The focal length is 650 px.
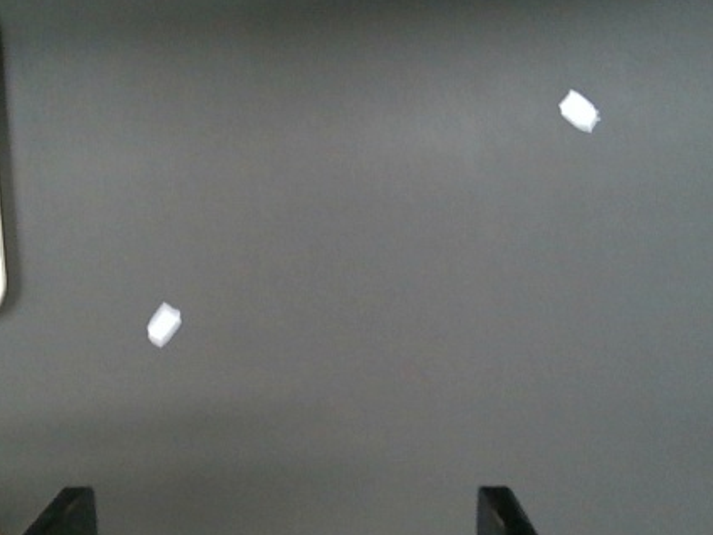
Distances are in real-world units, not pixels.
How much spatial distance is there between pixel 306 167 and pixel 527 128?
18.1 centimetres

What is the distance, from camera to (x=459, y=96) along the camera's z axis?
530 mm

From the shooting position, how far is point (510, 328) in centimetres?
53.9

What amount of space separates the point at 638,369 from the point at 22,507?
53.3 cm

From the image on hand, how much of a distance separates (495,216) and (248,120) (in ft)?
0.71

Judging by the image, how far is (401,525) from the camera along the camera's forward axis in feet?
1.79

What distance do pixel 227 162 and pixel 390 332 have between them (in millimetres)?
193

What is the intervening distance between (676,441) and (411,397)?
223 mm

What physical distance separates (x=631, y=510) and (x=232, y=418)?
13.47 inches

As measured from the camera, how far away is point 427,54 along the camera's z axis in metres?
0.53

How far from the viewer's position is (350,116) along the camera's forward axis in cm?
52.8

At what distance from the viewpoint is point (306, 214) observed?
53.0cm

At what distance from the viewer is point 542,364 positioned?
54.1cm

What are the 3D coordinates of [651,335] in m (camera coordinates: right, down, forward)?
(0.241, 0.056, 0.542)

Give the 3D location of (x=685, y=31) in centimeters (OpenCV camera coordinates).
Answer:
(26.2, -18.9, 53.3)

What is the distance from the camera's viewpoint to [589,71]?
532mm

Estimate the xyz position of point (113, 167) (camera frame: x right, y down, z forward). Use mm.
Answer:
(-201, -83, 526)

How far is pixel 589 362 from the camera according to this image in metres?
0.54
